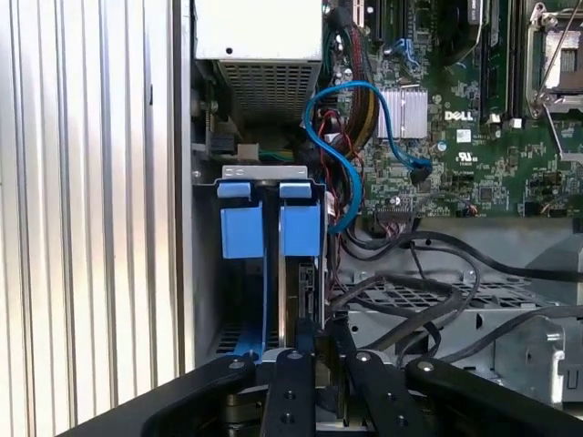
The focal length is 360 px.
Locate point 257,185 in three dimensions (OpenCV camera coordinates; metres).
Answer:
(-0.018, -0.020, 0.194)

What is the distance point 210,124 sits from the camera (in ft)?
0.67

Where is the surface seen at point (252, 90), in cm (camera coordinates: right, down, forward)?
(-2.3, -8.1, 22.1)

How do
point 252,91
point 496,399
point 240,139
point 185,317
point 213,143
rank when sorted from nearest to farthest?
1. point 496,399
2. point 185,317
3. point 213,143
4. point 252,91
5. point 240,139

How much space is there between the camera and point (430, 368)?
9.9 cm

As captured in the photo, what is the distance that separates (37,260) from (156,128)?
16.5 cm

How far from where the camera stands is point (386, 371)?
0.10 meters

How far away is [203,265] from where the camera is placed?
0.699ft

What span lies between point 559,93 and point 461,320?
23.9cm

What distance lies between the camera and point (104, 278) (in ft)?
1.10

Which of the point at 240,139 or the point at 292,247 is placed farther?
the point at 240,139

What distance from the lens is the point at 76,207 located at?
0.33 meters

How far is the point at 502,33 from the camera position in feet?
1.00

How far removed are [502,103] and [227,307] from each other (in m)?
0.29

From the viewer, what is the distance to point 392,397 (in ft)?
0.28

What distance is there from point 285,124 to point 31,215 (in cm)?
24.9

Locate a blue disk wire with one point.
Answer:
(352,172)

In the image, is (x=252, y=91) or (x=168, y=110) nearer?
(x=252, y=91)
